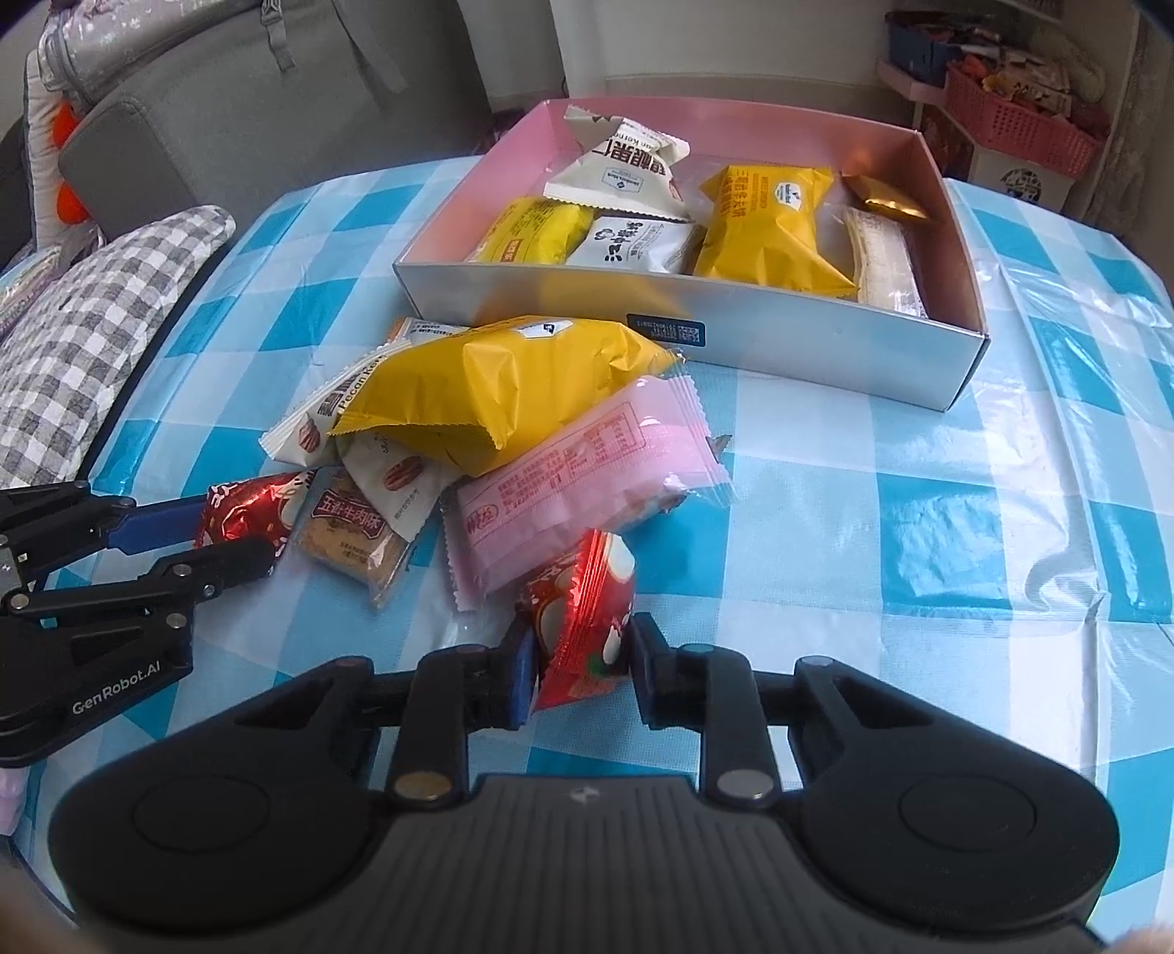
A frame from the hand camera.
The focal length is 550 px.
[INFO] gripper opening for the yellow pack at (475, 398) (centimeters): 4.1
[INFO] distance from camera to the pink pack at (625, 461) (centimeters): 15.6
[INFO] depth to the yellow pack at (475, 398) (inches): 5.8
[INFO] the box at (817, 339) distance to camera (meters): 0.187
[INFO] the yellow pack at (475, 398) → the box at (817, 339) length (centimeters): 12.9
